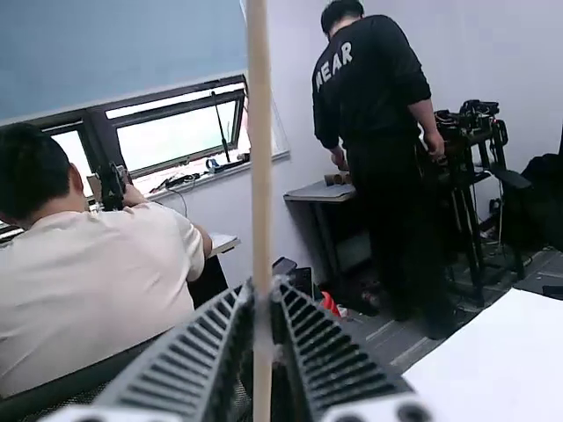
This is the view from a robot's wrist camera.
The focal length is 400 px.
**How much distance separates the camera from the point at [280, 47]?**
The range from the camera to the point at [280, 47] is 8.0 feet.

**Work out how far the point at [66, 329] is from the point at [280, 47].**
From the point at [66, 329] to the point at [280, 47] it is 7.2 feet.

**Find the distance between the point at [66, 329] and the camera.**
The point at [66, 329] lies at roughly 2.1 feet from the camera.

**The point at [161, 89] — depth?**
By my estimate, the point at [161, 89] is 7.0 feet from the camera.

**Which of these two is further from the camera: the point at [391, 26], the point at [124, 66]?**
Given the point at [391, 26] and the point at [124, 66], the farther one from the lens is the point at [124, 66].

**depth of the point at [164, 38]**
From the viewpoint of this photo, the point at [164, 38] is 7.0 feet away.

